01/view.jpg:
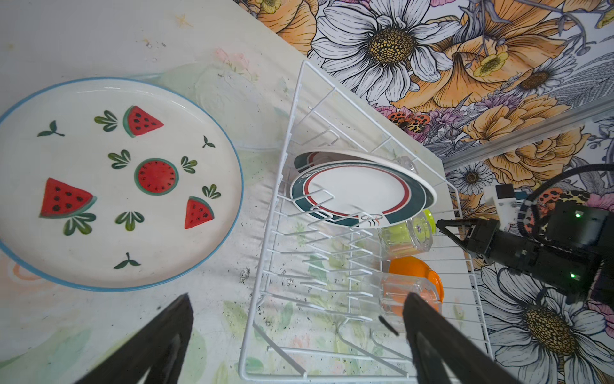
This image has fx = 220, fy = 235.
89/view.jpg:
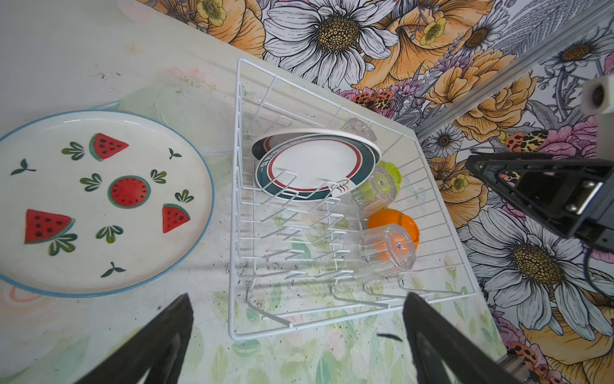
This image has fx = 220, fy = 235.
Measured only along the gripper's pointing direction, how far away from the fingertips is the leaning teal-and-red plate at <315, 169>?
roughly 24.4 centimetres

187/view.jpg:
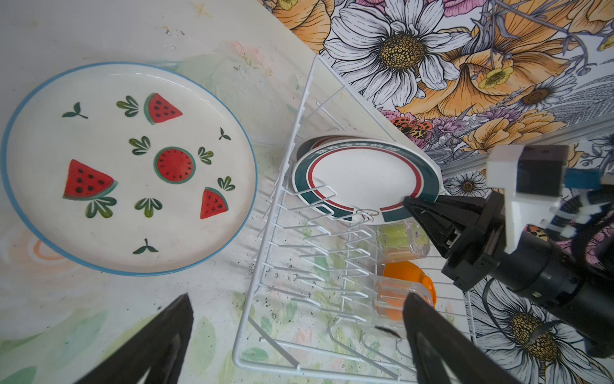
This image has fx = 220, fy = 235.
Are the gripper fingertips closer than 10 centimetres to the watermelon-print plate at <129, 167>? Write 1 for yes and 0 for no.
0

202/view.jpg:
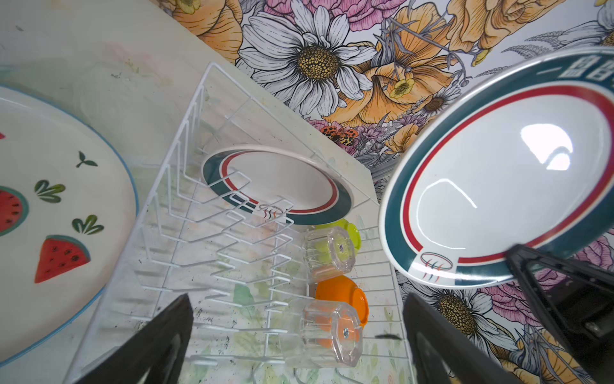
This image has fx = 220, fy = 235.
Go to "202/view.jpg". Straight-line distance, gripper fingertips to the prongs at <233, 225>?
roughly 26.0 centimetres

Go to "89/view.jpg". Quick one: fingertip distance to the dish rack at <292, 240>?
roughly 28.0 centimetres

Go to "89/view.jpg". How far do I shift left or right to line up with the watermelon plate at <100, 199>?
21.9 centimetres left

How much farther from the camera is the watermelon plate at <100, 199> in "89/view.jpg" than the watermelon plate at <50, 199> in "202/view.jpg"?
5.0 centimetres

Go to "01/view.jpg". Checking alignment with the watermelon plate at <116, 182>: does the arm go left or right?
left

